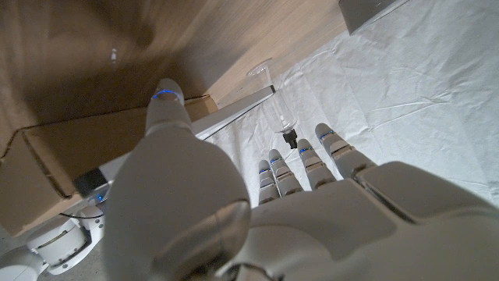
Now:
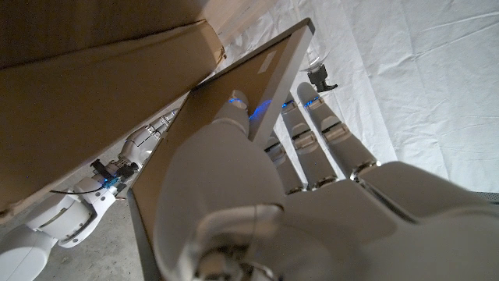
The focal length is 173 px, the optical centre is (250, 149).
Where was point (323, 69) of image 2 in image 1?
[294, 132]
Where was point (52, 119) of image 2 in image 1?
[106, 146]
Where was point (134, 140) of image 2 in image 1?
hidden
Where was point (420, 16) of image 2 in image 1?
[367, 101]
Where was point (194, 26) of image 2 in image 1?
[200, 99]
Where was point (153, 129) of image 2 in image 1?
hidden
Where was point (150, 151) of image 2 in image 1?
hidden
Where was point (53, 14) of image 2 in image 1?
[130, 92]
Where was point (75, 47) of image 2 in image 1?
[129, 107]
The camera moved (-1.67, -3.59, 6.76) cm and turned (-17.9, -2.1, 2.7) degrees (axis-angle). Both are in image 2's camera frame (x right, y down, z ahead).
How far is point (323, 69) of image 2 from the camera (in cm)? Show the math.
In image 1: (294, 132)
Lens distortion: small, but non-square pixels can throw off triangulation
Depth ≈ 30.6 cm
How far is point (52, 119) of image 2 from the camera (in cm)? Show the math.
In image 1: (106, 146)
Lens distortion: small
Corrected for the turn = (106, 146) rotated by (17.9, 2.1, -2.7) degrees = (108, 98)
Shift in x = 108 − 52 = 56 px
Pixels from centre = 108 − 250 = -142 px
Depth = (focal length × move right − pixels from centre × move ahead) / shift = (173 × (-1.67) − (-142) × 6.76) / 56 = (-288.91 − (-959.92)) / 56 = 671.01 / 56 = 12.0 cm
